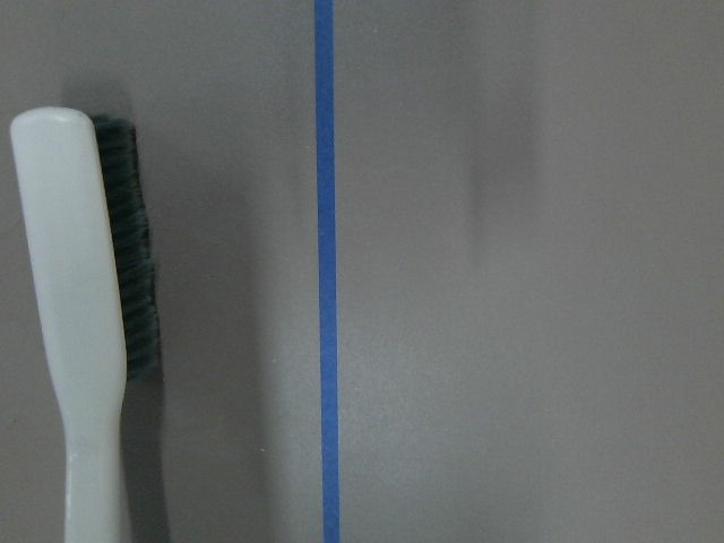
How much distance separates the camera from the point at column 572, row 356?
~30.7 centimetres

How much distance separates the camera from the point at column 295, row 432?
~31.4 centimetres

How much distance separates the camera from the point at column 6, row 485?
~31.8 centimetres

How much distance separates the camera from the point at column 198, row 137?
~28.8 centimetres

